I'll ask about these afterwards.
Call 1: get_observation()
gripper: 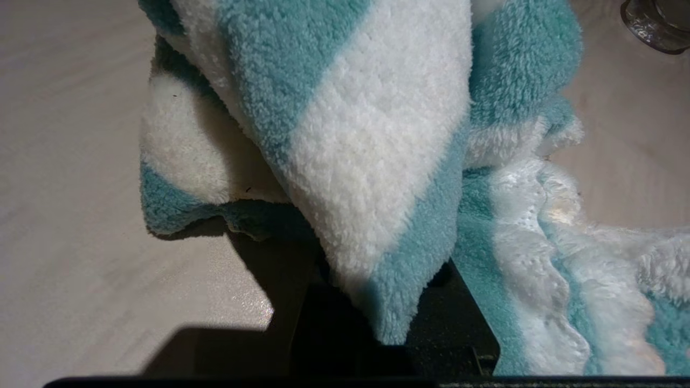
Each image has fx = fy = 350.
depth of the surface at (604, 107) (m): 0.241
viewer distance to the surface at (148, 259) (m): 0.129
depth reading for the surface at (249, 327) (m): 0.127
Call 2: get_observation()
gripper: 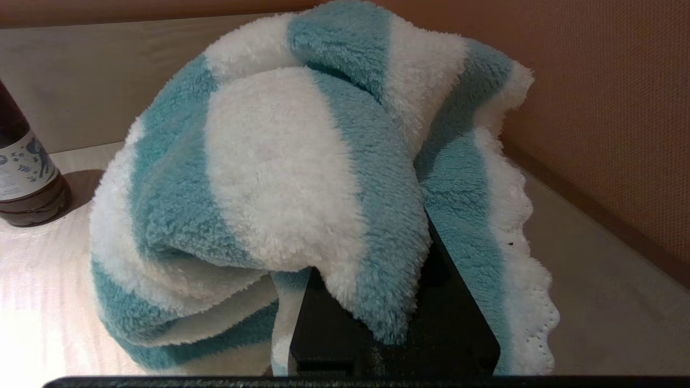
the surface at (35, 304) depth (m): 0.295
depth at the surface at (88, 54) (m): 0.391
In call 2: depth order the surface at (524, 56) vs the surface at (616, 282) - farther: surface at (524, 56)
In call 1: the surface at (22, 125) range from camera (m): 0.140
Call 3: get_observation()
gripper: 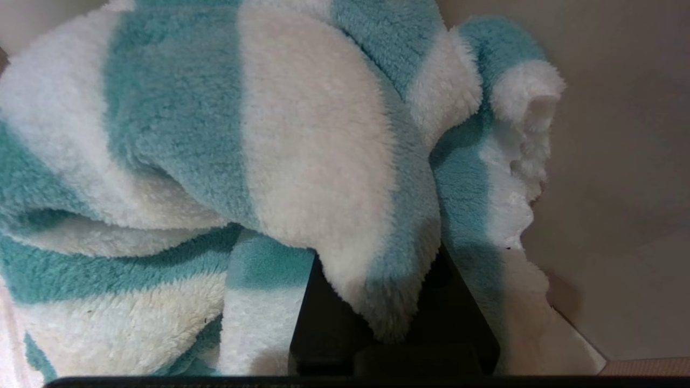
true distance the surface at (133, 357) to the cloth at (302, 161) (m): 0.086
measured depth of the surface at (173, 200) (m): 0.086
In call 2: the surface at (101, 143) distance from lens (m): 0.461
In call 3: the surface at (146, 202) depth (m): 0.083
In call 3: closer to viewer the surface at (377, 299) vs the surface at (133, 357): surface at (377, 299)
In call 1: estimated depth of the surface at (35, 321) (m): 0.113
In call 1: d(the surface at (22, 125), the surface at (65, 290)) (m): 0.074
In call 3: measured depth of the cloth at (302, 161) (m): 0.079
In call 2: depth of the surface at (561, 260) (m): 0.218
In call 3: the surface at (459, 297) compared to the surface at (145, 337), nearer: surface at (459, 297)
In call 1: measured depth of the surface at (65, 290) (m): 0.119
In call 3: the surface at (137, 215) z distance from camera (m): 0.085
